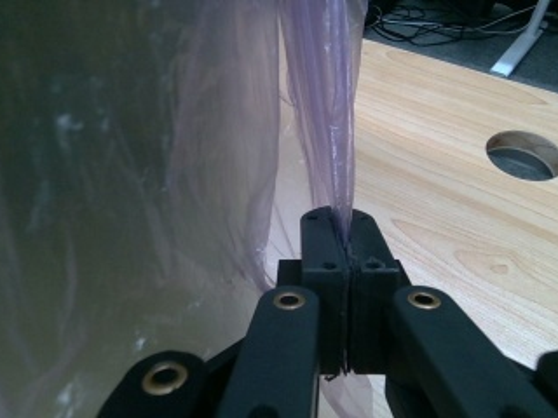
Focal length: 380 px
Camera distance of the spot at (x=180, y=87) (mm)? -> 204 mm
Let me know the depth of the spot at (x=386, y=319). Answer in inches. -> 2.9 in
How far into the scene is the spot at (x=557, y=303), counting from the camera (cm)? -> 17.8 cm
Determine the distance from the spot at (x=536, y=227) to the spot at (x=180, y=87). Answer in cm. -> 21.3 cm
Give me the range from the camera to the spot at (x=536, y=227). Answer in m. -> 0.207 m
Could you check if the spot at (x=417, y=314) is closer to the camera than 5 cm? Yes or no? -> No
